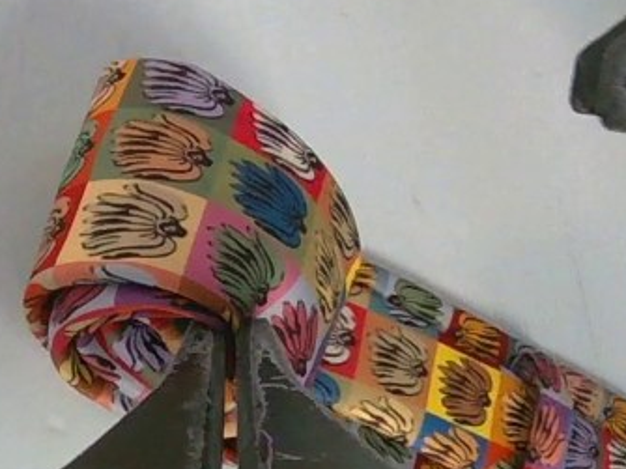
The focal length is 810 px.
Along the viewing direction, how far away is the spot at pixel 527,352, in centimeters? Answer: 24.4
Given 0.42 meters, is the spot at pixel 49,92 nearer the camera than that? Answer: yes
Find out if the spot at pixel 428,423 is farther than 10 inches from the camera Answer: no
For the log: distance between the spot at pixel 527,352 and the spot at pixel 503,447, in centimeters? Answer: 3.4
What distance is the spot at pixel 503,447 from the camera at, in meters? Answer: 0.222
